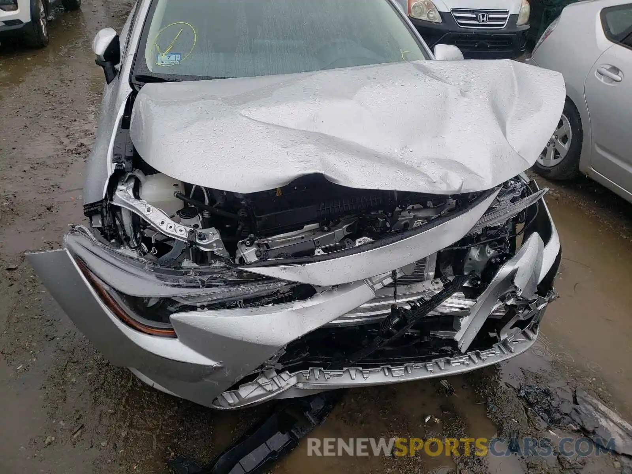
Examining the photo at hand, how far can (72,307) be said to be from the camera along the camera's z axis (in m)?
1.55

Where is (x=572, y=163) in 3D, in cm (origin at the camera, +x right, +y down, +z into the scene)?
(220, -63, 393)

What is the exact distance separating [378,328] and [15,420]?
175cm

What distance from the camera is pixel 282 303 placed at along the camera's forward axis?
1720mm

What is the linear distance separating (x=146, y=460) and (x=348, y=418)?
0.95m

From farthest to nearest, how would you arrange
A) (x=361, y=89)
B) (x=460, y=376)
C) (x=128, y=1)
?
(x=128, y=1) > (x=460, y=376) > (x=361, y=89)

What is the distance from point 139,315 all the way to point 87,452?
900 mm

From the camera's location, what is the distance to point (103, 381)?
7.70ft

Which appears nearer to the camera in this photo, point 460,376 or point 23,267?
point 460,376

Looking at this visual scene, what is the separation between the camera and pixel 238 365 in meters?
1.62

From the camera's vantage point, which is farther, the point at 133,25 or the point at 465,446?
the point at 133,25

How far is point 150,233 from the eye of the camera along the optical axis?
1918mm

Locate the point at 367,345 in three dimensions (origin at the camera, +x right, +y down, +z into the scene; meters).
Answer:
(0.22, 0.46, 1.94)

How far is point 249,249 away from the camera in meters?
1.83

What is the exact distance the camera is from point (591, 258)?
11.2 ft

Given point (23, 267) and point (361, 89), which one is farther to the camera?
point (23, 267)

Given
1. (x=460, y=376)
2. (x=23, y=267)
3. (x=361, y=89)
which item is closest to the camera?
(x=361, y=89)

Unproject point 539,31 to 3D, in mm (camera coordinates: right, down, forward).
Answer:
(3193, -2934, 6535)

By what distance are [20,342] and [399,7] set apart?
3120 millimetres

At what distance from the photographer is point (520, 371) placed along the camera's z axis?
101 inches

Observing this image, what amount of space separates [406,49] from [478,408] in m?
2.12

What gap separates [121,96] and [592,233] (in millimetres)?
3547

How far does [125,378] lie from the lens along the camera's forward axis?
2.37m
